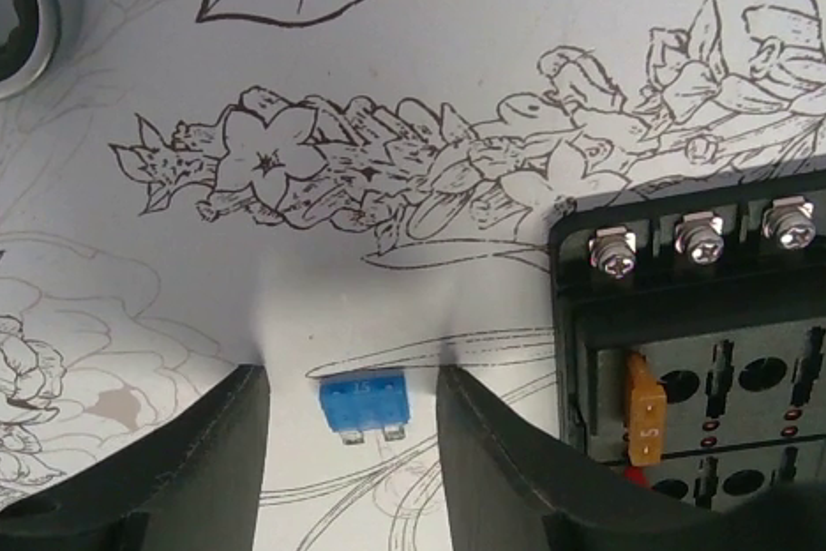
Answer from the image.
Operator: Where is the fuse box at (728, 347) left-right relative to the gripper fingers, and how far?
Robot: Right 7.1 centimetres
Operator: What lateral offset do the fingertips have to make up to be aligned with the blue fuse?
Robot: Right 0.7 centimetres
